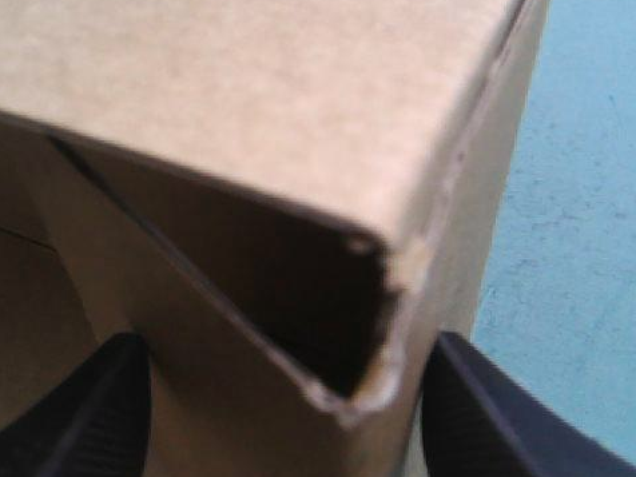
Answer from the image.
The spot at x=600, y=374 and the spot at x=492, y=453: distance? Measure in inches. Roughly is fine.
8
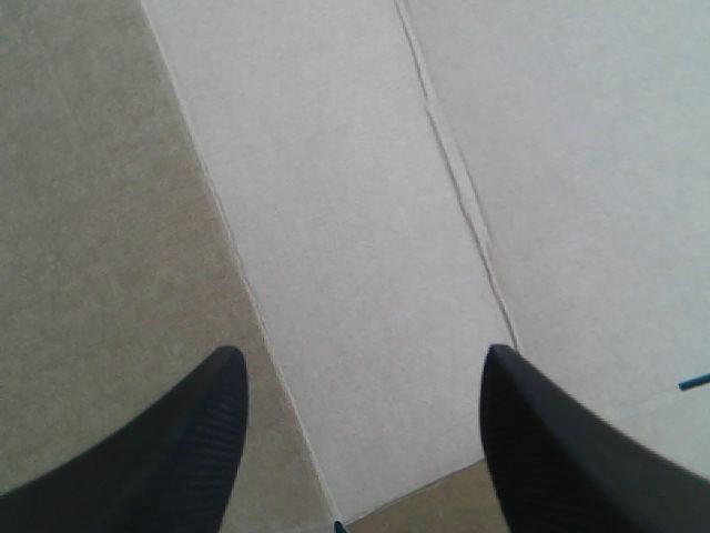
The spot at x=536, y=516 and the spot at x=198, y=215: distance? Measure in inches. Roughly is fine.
8
